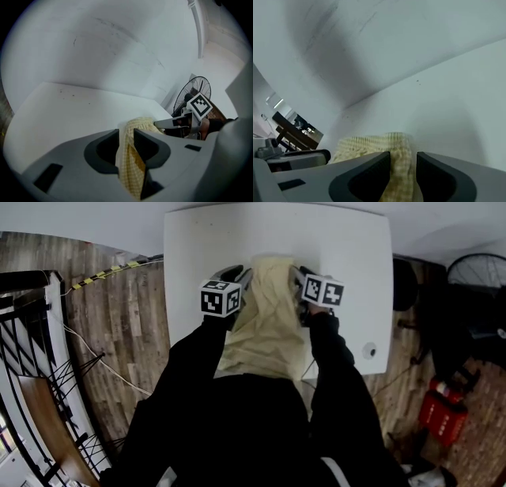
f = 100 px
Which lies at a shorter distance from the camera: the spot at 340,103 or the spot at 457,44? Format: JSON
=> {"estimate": "spot at 457,44"}
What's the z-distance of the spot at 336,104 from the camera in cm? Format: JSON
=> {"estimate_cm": 46.9}
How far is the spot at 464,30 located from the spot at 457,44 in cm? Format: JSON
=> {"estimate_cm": 4.0}
